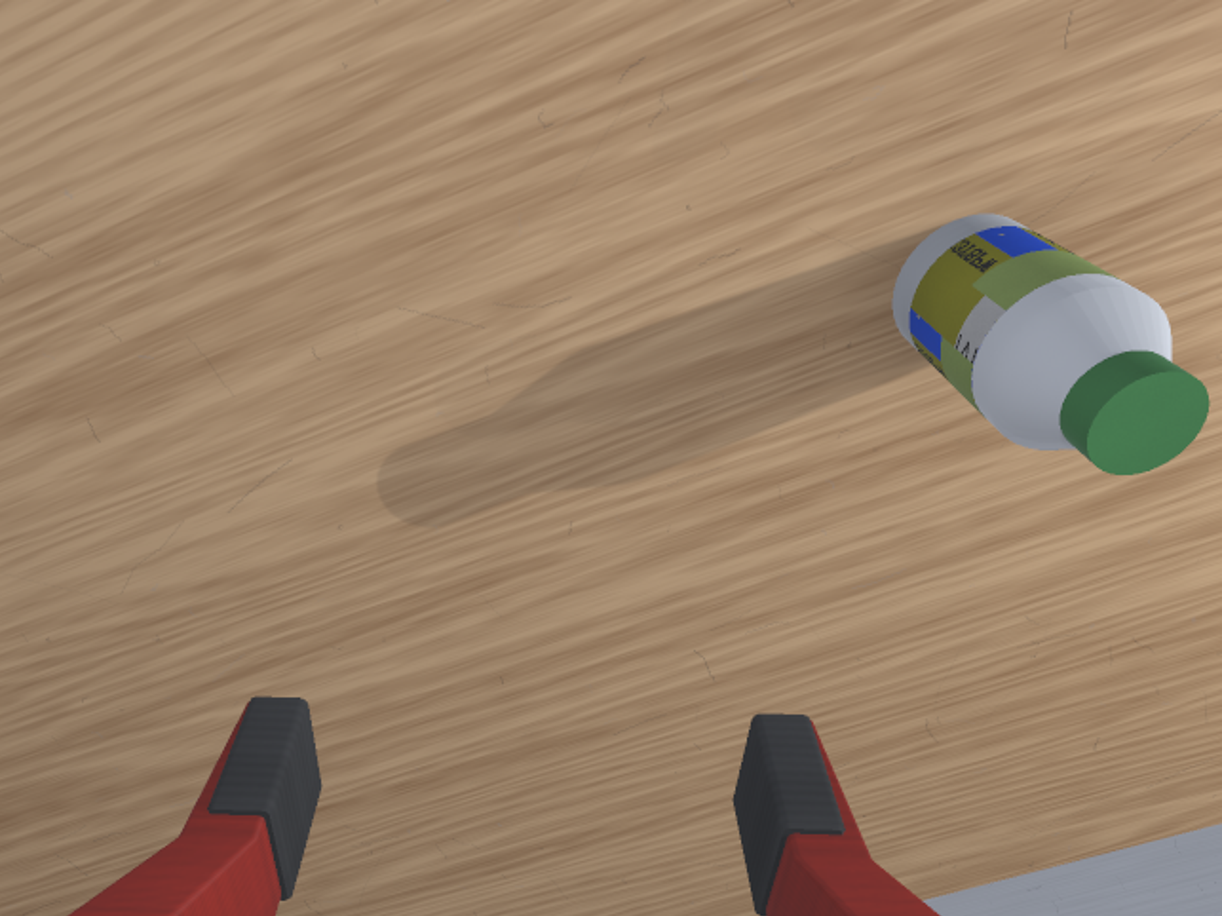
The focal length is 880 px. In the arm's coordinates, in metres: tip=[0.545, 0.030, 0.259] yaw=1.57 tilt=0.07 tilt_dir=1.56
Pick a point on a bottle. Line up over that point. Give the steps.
Bottle: at (1048, 344)
Spot straight below the gripper: (503, 295)
Gap right in the image ≈ 0.145 m
Gap up in the image ≈ 0.016 m, ignoring height (the point only appears below the landing spot because of the viewpoint)
Image right, in the arm's axes = (cos(yaw), sin(yaw)) = (cos(1.57), sin(1.57)) = (0.001, 1.000)
Image up, in the arm's axes = (-sin(yaw), cos(yaw)) = (-1.000, 0.001)
Move = gap right × image right + gap up × image up = 0.145 × (0.001, 1.000) + 0.016 × (-1.000, 0.001) = (-0.016, 0.145) m
Goal = tip + move = (0.545, 0.030) + (-0.016, 0.145) = (0.529, 0.175) m
Distance to move = √((-0.016)² + 0.145²) = 0.146 m
Already lined up (within 0.02 m)? 0.146 ≥ 0.02, so no
